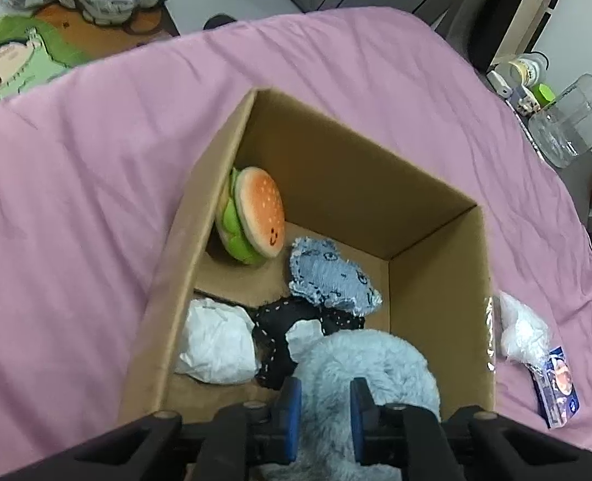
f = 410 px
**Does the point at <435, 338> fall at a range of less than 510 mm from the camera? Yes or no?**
Yes.

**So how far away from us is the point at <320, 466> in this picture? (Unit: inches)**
5.4

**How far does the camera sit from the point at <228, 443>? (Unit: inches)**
3.0

